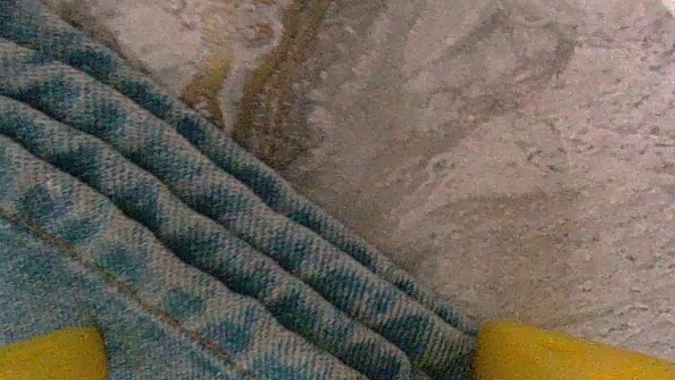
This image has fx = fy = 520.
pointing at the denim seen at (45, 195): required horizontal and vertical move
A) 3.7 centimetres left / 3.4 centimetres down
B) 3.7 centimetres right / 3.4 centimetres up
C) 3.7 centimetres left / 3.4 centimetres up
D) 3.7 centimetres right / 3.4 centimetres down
C
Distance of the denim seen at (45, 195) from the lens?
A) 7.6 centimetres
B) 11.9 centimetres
A
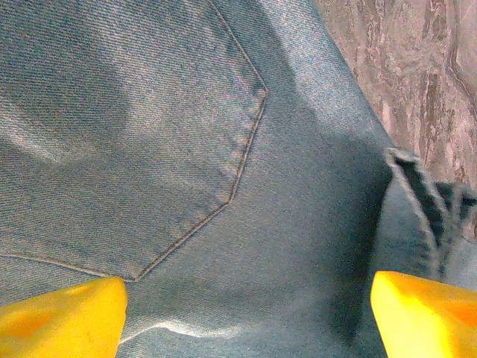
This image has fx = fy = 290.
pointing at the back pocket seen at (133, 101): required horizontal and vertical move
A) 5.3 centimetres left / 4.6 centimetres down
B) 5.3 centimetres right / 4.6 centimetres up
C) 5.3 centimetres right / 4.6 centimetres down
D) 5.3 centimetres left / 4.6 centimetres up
D
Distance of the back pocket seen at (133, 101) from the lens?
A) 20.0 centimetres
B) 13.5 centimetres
B
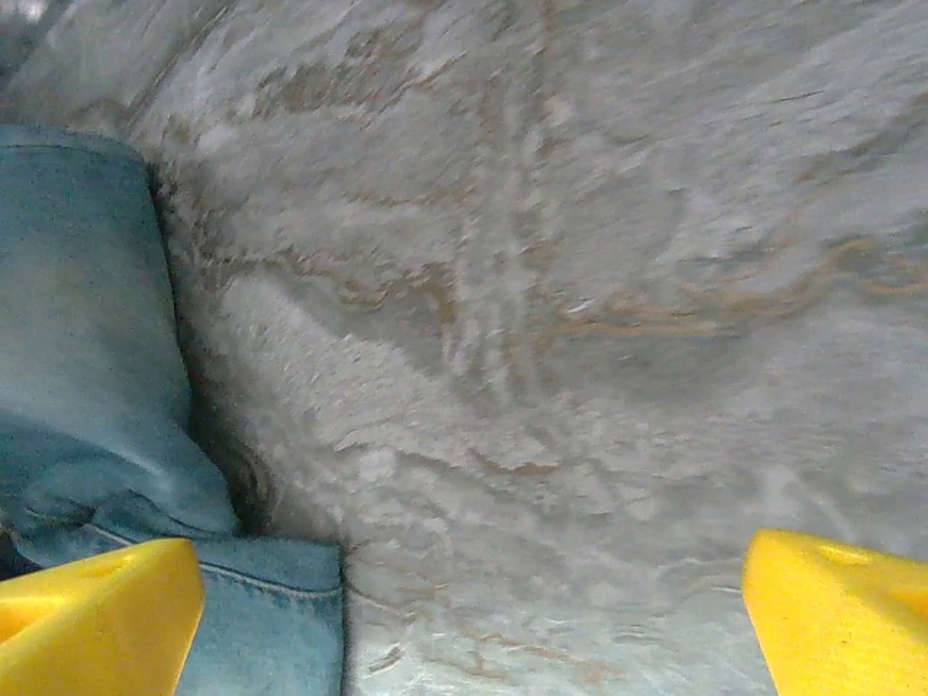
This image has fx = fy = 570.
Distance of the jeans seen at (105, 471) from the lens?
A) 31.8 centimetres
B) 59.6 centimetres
A
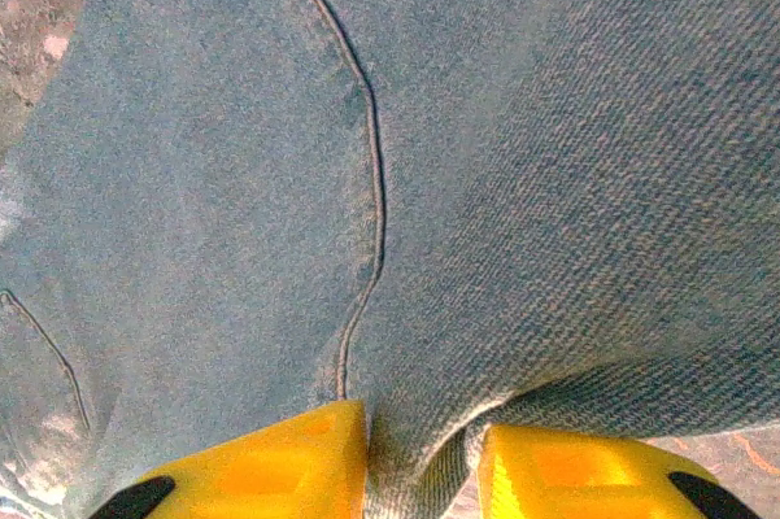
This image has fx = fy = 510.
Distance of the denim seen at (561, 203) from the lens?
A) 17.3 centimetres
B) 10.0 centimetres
B
